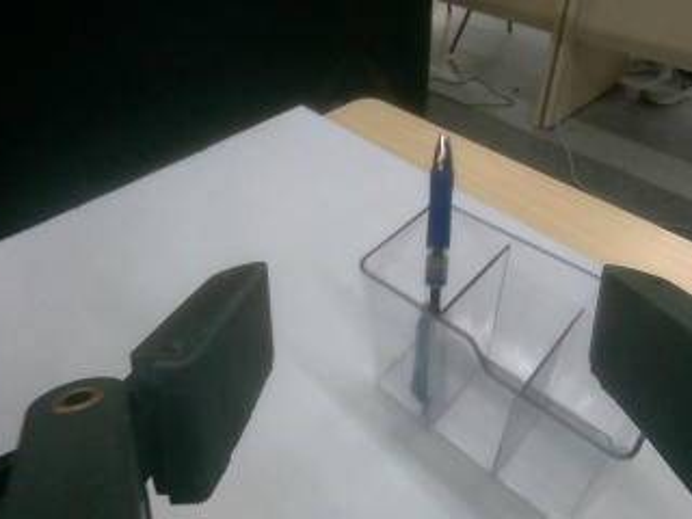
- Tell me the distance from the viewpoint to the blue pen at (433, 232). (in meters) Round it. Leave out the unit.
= 0.23
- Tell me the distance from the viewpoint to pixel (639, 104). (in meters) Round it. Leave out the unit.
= 1.75
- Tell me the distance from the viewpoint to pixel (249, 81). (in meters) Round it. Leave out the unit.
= 0.68
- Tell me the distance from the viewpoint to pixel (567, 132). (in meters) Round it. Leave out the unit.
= 1.66
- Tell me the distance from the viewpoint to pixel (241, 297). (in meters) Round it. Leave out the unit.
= 0.08
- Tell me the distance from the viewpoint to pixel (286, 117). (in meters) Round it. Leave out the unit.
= 0.52
